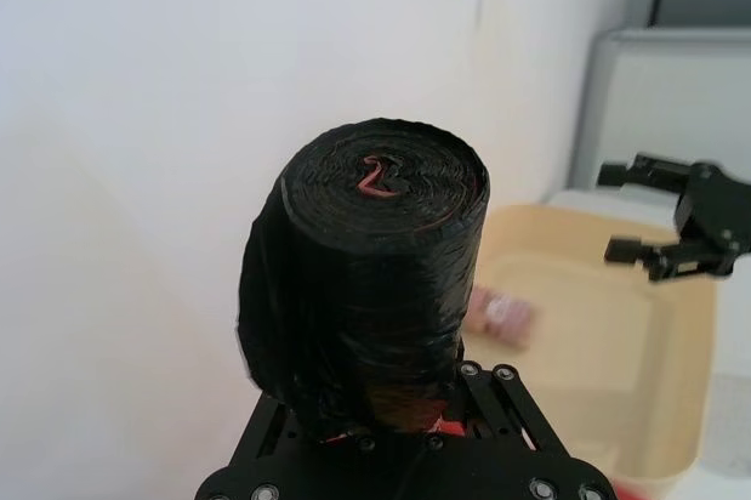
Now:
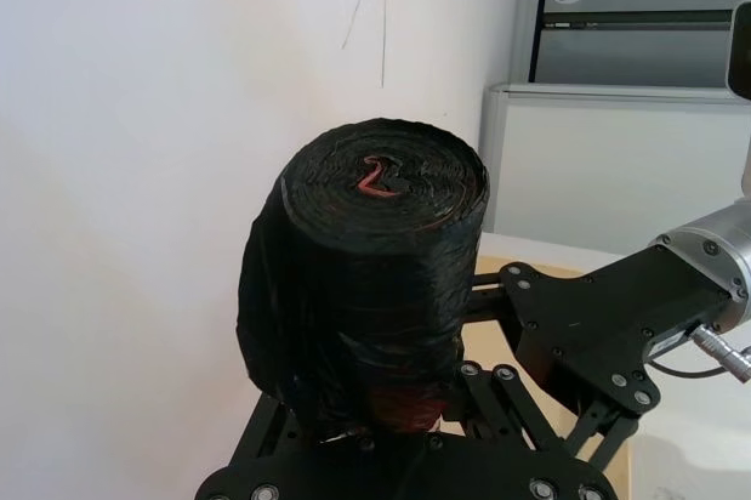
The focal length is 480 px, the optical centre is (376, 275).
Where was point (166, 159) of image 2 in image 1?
[263, 83]
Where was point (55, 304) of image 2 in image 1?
[168, 202]
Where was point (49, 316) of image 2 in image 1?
[163, 211]
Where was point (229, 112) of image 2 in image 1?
[321, 42]
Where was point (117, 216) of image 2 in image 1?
[219, 132]
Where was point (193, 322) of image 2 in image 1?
hidden
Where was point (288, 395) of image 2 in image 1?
on the gripper
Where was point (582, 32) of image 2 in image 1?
out of view
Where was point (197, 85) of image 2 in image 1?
[292, 14]
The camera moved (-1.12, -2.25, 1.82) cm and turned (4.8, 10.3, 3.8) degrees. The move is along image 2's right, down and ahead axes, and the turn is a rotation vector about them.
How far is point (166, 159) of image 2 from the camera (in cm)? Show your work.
Match in image 1: (263, 83)
Lens distortion: small
Corrected for the turn = (263, 83) rotated by (-4.8, -10.3, -3.8) degrees = (160, 129)
Parallax in y = 129 - 159 = -30 px
Pixels from centre = 129 - 275 = -146 px
Depth = (focal length * move down - pixels from centre * move ahead) / parallax = (480 * (-2.25) - (-146) * 1.82) / (-30) = (-1080 - (-265.72)) / (-30) = -814.28 / (-30) = 27.1 cm
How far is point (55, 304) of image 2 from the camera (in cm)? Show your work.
Match in image 1: (168, 202)
Lens distortion: small
Corrected for the turn = (168, 202) rotated by (-4.8, -10.3, -3.8) degrees = (54, 256)
Parallax in y = 256 - 304 = -48 px
Pixels from centre = 256 - 275 = -19 px
Depth = (focal length * move down - pixels from centre * move ahead) / parallax = (480 * (-2.25) - (-19) * 1.82) / (-48) = (-1080 - (-34.58)) / (-48) = -1045.42 / (-48) = 21.8 cm
